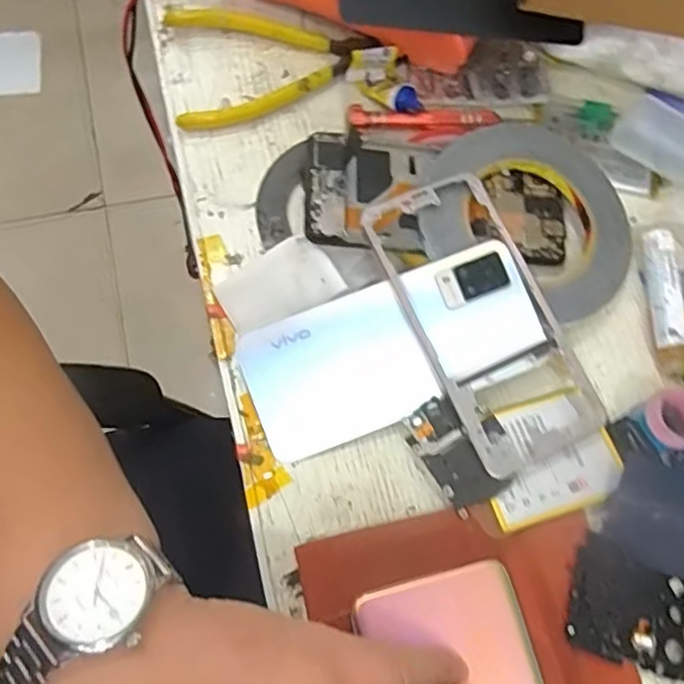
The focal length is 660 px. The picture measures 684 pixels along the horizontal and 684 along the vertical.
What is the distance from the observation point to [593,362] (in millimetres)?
375

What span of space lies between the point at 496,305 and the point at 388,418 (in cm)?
8.3

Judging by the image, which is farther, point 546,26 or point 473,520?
point 546,26

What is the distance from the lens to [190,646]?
0.738 ft

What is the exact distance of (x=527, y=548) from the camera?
325 mm

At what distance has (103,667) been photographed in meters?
0.220

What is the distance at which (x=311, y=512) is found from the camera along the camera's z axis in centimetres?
33.1

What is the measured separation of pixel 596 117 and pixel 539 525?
0.267 m

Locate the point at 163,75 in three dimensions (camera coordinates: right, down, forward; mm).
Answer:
(-115, -171, 422)

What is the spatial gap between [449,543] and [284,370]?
0.121m

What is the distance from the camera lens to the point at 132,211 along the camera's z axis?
1238mm

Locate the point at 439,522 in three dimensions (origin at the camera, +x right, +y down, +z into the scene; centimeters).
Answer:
(4.9, 9.0, 32.8)

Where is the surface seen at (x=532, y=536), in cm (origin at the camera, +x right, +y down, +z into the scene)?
(9.5, 9.7, 32.7)

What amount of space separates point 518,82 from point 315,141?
15.0 cm

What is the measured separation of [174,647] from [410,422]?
161 millimetres

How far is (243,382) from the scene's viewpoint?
0.353 m

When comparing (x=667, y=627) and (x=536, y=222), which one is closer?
(x=667, y=627)

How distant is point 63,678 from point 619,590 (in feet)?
0.829

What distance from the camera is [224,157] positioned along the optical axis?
15.81 inches

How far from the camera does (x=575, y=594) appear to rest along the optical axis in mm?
320

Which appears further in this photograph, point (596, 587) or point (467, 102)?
point (467, 102)
